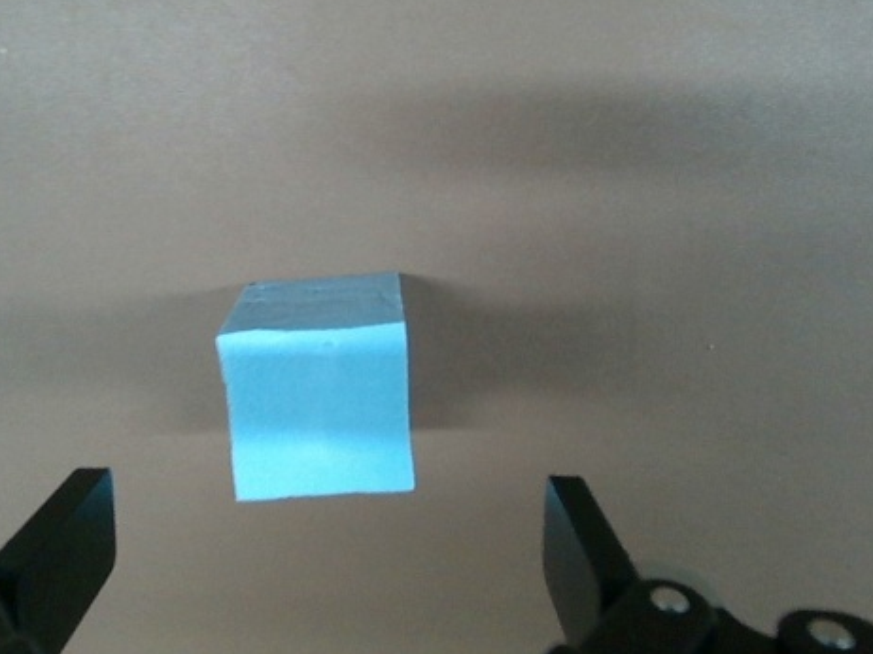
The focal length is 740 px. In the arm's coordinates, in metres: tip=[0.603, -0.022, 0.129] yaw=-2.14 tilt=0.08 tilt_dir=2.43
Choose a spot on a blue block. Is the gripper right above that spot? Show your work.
Blue block: pixel (314, 350)
Spot straight below the gripper: (346, 397)
Offset right in the image ≈ -0.010 m
Offset up in the image ≈ 0.016 m
Image right, in the arm's axes = (cos(yaw), sin(yaw)) = (cos(-2.14), sin(-2.14)) = (-0.539, -0.842)
Image up, in the arm's axes = (-sin(yaw), cos(yaw)) = (0.842, -0.539)
Move = offset right · image right + offset up · image up = -0.010 · (-0.539, -0.842) + 0.016 · (0.842, -0.539) = (0.019, 0.000) m
New position = tip + move = (0.603, -0.022) + (0.019, 0.000) = (0.622, -0.022) m
Length of the move = √(0.019² + 0.000²) = 0.019 m
Lined up (within 0.02 m)? 0.019 < 0.02, so yes
